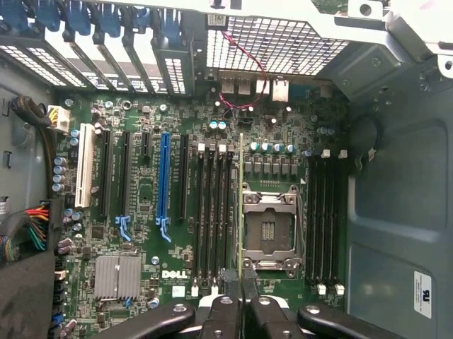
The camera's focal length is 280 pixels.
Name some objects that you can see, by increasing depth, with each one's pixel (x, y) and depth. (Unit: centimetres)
multicolored cable bundle: [39, 216], 25.9 cm
white expansion slot: [86, 135], 28.8 cm
silver heatsink: [116, 277], 28.9 cm
blue expansion slot: [162, 219], 29.2 cm
green computer motherboard: [160, 224], 29.3 cm
black memory slot: [106, 162], 29.3 cm
black memory slot: [124, 186], 29.6 cm
black expansion slot: [146, 145], 29.7 cm
black memory slot: [183, 165], 30.3 cm
black memory slot: [197, 232], 30.4 cm
black memory slot: [207, 223], 30.4 cm
black memory slot: [229, 155], 30.5 cm
black memory slot: [218, 193], 30.7 cm
black memory slot: [310, 244], 31.3 cm
black memory slot: [328, 229], 31.6 cm
black memory slot: [319, 217], 31.6 cm

